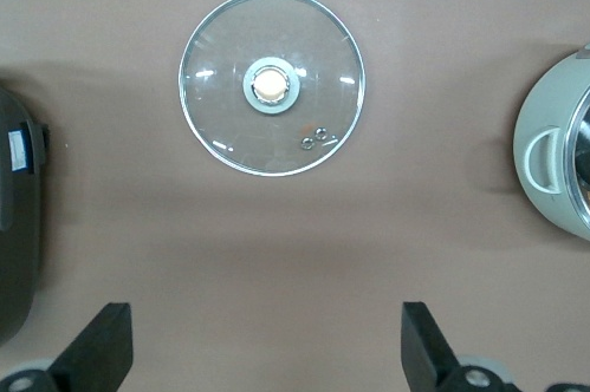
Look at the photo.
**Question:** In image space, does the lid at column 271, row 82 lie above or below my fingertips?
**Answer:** In the photo, the lid at column 271, row 82 is above the fingertips.

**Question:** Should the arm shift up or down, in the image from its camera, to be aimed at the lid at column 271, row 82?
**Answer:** Camera frame says up.

